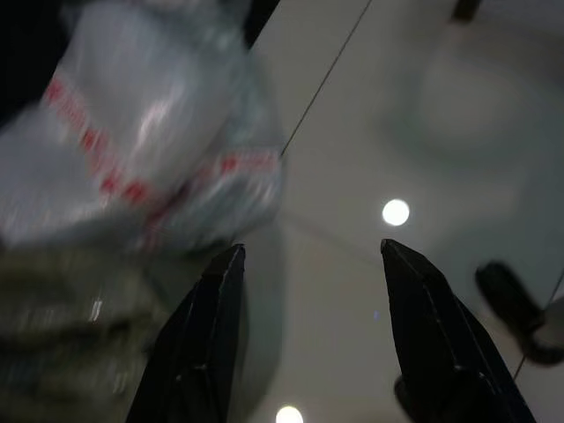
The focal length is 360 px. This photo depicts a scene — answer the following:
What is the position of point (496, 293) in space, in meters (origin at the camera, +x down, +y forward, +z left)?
(0.147, 0.636, -0.377)

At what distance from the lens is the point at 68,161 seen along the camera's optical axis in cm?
52.9

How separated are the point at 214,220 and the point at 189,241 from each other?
59 millimetres

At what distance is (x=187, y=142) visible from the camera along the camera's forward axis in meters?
0.524

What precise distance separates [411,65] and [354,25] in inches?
6.34

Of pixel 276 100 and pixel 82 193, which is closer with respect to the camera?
pixel 82 193

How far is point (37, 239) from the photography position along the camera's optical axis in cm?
50.0

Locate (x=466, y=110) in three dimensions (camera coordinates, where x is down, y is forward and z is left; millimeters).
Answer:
(-237, 838, -427)

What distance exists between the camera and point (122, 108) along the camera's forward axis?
49.7 cm

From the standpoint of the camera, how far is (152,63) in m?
0.487

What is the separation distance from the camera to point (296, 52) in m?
0.831

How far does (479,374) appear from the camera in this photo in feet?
0.218

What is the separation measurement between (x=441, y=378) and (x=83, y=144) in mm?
575

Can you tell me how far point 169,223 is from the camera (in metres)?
0.599

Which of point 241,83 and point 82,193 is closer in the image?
point 82,193

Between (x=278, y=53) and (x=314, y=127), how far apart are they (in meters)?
0.207

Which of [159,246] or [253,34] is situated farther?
[253,34]

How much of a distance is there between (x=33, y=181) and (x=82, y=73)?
17.4cm

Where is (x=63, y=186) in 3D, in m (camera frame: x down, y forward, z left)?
(-0.036, 0.519, 0.322)

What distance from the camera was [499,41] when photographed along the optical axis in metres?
0.856

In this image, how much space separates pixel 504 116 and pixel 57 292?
3.093ft
